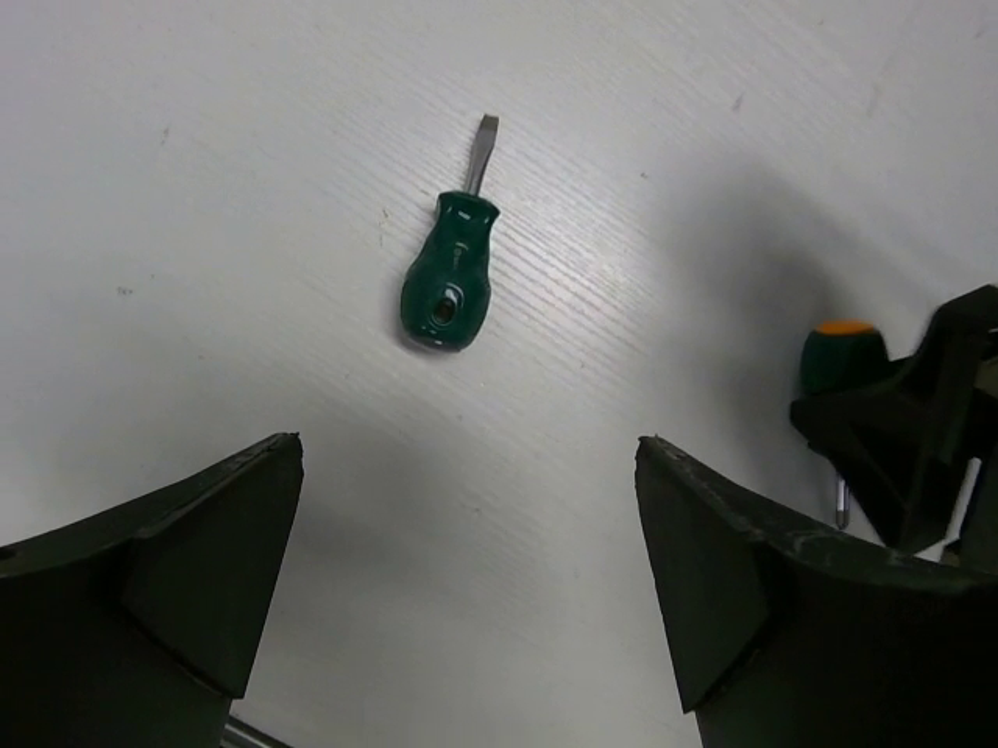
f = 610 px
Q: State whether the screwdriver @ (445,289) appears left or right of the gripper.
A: left
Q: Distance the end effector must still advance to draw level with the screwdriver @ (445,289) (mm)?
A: 87 millimetres
